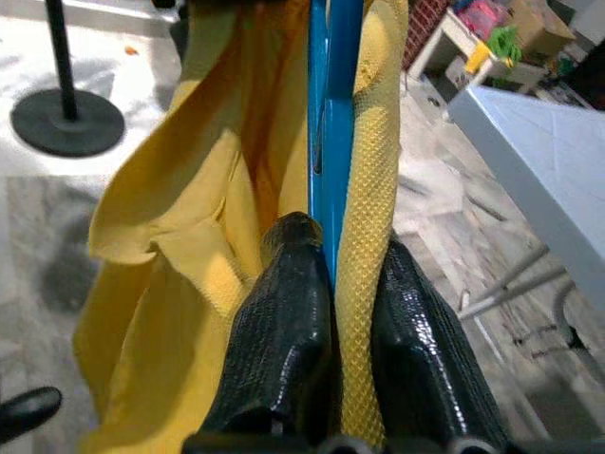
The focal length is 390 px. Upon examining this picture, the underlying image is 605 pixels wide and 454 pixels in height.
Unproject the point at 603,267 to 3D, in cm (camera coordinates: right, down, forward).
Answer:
(32.1, 4.3, 40.9)

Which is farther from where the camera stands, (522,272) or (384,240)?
(522,272)

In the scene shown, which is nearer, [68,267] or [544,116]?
[544,116]

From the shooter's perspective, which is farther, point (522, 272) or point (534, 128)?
point (522, 272)

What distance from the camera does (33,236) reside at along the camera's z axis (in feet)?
2.98

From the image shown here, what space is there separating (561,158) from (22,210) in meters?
1.12

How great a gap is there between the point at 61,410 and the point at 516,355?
1173mm

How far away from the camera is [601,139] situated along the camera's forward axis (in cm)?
64.1

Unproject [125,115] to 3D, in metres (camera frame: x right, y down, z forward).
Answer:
(-0.561, -0.354, 1.208)

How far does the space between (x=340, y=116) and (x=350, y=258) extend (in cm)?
2.5

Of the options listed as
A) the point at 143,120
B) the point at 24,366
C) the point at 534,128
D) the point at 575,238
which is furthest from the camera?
the point at 143,120

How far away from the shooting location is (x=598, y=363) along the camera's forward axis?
2.495 feet

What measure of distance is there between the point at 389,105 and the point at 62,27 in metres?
1.08

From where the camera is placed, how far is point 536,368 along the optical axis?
1141mm

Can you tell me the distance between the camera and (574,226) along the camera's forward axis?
431 mm

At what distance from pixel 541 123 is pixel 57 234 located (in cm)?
103.3

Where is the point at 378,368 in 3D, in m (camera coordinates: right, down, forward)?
(0.011, 0.021, 0.058)

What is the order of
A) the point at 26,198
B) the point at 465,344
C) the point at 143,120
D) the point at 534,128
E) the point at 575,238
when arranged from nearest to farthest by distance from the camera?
1. the point at 465,344
2. the point at 575,238
3. the point at 534,128
4. the point at 26,198
5. the point at 143,120

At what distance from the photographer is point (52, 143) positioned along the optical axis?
103.4cm

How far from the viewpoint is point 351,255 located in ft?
0.20

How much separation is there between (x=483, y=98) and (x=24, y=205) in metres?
1.03

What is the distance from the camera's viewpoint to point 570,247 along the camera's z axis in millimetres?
434

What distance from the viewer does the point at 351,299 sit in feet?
0.20
